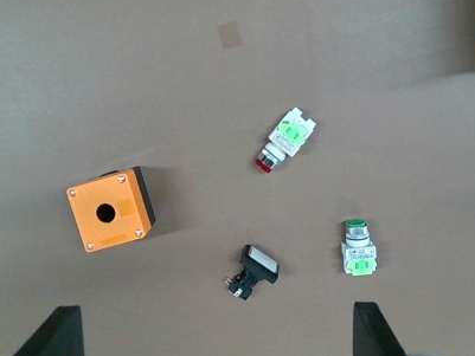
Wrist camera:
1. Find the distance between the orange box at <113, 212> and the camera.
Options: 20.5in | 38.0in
20.5in
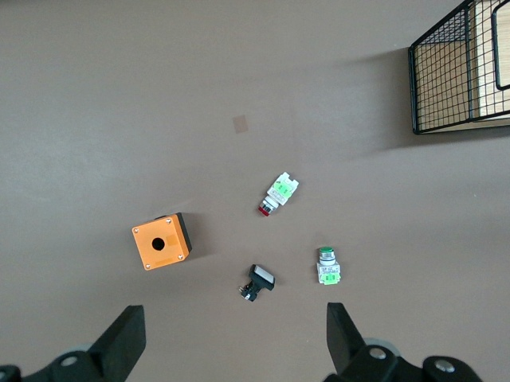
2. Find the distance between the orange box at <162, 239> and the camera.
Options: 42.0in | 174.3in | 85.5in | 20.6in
20.6in
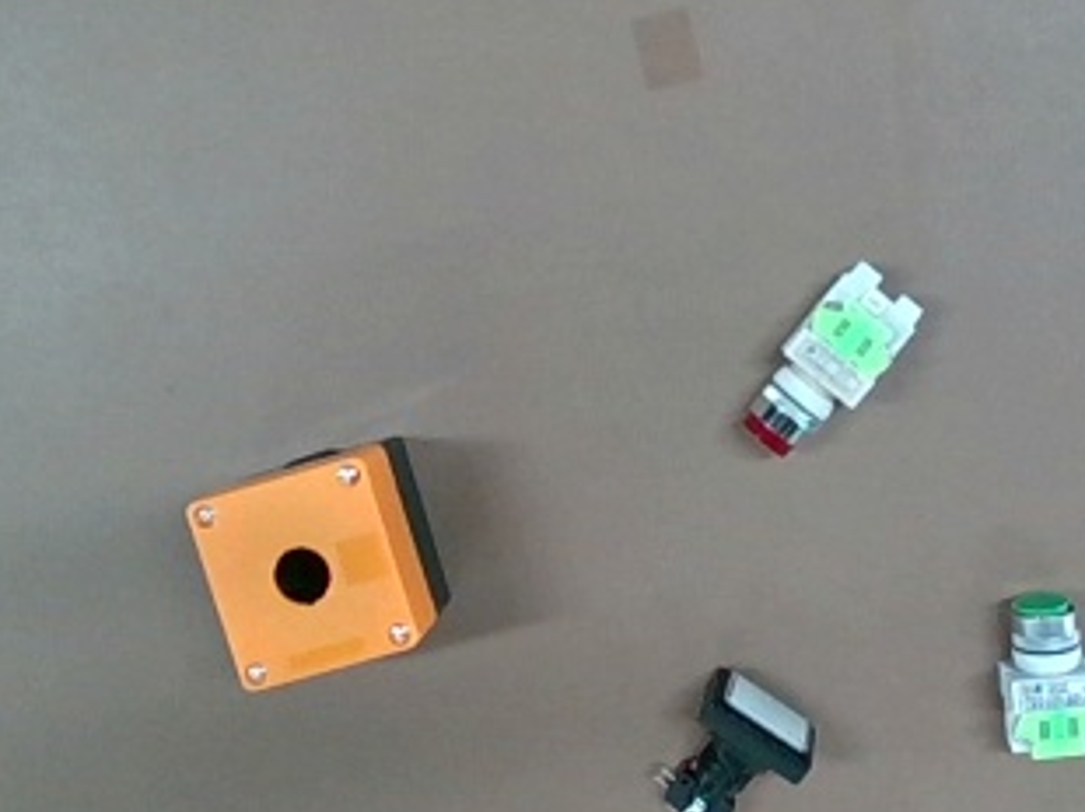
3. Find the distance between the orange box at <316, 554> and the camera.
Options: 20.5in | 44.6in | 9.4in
20.5in
